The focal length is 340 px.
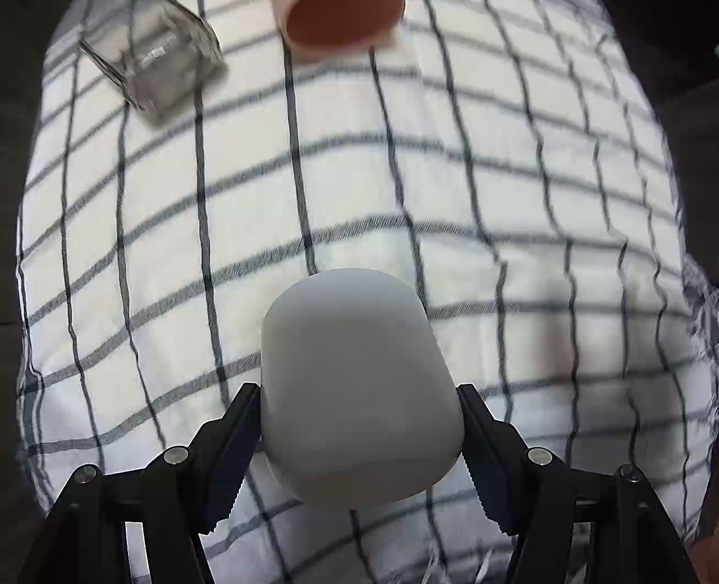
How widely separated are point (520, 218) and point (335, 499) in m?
0.186

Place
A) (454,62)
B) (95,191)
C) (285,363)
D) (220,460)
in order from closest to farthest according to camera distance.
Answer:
(220,460), (285,363), (95,191), (454,62)

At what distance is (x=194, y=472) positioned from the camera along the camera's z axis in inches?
2.49

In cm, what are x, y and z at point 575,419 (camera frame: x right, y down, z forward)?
(15.8, 9.2, 19.9)

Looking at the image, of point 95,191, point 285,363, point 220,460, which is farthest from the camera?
point 95,191

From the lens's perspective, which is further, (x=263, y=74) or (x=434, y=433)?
(x=263, y=74)

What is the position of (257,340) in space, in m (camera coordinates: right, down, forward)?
(-0.056, 0.027, 0.181)

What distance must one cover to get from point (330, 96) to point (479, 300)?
153 millimetres

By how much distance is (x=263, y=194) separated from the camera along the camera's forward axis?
0.593 ft

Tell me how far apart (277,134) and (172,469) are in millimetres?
179

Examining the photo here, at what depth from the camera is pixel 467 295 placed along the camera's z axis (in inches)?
7.47

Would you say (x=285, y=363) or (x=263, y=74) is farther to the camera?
(x=263, y=74)

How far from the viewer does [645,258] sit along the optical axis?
20.3 centimetres

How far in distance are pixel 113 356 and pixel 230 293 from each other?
0.094 m

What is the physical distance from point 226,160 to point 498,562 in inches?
14.51

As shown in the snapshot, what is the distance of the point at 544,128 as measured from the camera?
19.5cm

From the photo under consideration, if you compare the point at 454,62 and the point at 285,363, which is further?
the point at 454,62

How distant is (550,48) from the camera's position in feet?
0.640

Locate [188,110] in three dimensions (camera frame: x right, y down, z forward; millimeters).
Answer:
(-109, -117, 175)

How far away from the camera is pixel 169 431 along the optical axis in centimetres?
17.5

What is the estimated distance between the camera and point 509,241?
192 mm

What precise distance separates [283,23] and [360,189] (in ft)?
0.355

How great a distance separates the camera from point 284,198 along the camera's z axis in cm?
18.2
